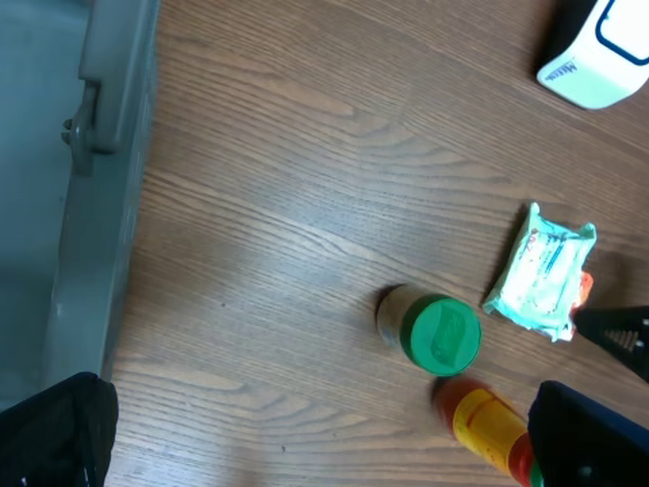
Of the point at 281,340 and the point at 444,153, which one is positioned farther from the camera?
the point at 444,153

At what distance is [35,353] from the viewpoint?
1.206 ft

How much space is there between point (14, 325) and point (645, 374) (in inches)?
21.73

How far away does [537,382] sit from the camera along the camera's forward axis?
0.49 metres

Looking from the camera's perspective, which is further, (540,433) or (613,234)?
(613,234)

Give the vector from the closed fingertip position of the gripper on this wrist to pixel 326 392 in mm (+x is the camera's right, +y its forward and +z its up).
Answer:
(4, 339, -114)

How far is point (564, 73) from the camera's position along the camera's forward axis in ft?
1.45

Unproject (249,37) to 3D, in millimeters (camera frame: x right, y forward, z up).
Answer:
(-69, 403, 190)

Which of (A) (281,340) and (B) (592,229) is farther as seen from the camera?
(B) (592,229)

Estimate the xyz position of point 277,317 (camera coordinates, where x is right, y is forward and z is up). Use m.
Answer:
(-0.045, 0.419, -0.070)

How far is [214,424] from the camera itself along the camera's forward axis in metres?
0.41

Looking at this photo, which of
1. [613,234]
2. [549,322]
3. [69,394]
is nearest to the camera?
[69,394]

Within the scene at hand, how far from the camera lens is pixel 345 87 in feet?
1.40

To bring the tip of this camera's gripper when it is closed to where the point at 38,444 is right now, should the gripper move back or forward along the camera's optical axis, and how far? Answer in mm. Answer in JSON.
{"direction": "back", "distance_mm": 22}

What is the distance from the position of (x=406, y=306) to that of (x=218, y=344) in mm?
176

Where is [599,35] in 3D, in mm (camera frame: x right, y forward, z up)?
(257, 410, 194)

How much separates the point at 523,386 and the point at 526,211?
19.2cm

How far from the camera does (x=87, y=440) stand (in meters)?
0.09

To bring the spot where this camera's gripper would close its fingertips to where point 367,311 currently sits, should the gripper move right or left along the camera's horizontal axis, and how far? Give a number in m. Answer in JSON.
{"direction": "right", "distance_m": 0.044}

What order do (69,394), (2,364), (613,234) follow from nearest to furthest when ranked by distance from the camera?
(69,394) < (2,364) < (613,234)

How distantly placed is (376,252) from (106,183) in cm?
27.2

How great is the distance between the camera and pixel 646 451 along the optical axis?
2.55 inches

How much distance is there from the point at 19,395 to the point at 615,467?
17.09 inches

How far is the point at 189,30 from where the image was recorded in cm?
39.1

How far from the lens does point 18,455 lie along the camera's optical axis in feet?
0.22

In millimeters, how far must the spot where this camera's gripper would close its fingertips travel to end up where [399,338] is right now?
295

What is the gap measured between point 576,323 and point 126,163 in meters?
0.45
